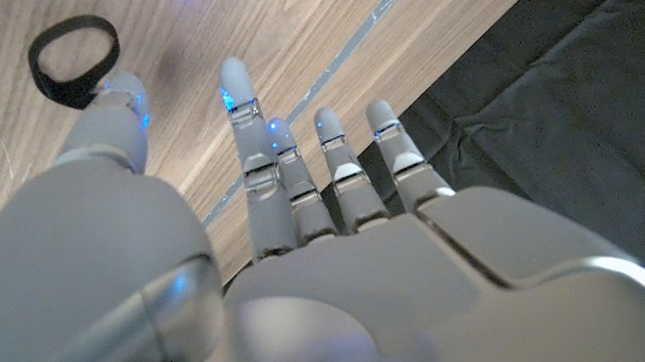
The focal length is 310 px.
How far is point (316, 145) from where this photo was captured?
43.0 cm

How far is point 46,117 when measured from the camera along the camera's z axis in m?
0.162

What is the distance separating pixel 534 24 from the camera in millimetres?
496

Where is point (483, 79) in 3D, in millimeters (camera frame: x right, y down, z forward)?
(249, -150, 526)

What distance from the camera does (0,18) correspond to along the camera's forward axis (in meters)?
0.117

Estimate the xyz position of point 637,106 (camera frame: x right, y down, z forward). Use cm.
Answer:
(39.0, -8.8, 44.8)

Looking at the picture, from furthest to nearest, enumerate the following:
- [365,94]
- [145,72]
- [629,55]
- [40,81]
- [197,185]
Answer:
1. [629,55]
2. [365,94]
3. [197,185]
4. [145,72]
5. [40,81]

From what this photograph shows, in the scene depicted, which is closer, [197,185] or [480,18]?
[197,185]

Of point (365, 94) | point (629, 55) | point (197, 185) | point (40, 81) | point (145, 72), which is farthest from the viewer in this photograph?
point (629, 55)

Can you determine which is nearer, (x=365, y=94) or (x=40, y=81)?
(x=40, y=81)

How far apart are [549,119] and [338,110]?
0.315 meters

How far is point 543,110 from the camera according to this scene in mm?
490

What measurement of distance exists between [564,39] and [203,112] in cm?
51.1

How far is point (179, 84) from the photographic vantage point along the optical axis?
0.682 feet

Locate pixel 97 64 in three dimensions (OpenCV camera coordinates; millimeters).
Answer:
(-131, -63, 159)

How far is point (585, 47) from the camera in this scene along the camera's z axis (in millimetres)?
470

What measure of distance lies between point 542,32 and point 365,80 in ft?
0.990

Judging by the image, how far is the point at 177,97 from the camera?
21.5 cm

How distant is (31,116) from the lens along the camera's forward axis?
0.156m

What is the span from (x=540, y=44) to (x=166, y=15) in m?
0.527

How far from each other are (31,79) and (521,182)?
575mm

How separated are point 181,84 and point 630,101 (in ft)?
1.790

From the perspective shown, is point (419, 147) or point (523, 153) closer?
point (523, 153)
